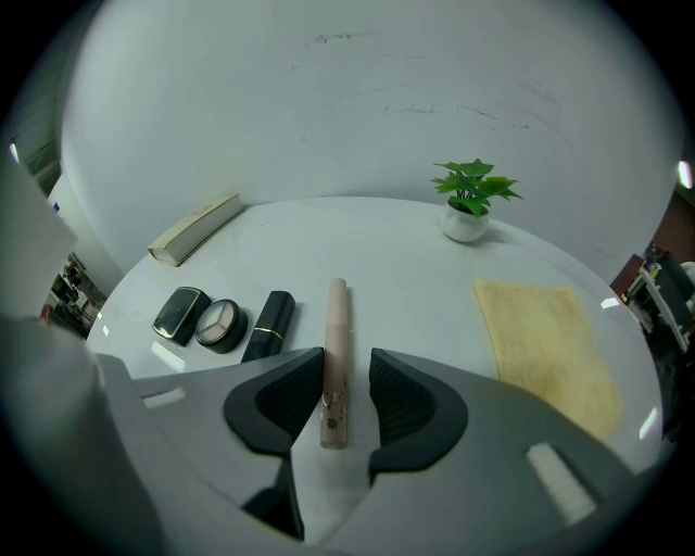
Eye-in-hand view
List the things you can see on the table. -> Pink tube, black lipstick-like tube, round compact, dark square case, cream box, potted plant, yellow cloth
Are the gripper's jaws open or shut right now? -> The gripper is open, with a gap between its two fingertips.
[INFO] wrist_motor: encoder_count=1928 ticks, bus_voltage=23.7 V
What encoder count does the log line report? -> The log line reports an encoder count of 1928 ticks.
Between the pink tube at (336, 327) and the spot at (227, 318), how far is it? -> Estimated: 98 mm.
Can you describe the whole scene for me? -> A gripper reaches over a white table with a curved edge, with a slim pink tube between its dark fingertips. Several small cosmetic-looking items and a cream box are on the left, while a potted green plant and a yellow cloth are on the right. A plain white wall or panel with some scuff marks stands behind the table.
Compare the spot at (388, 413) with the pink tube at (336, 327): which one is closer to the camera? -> It's the spot at (388, 413).
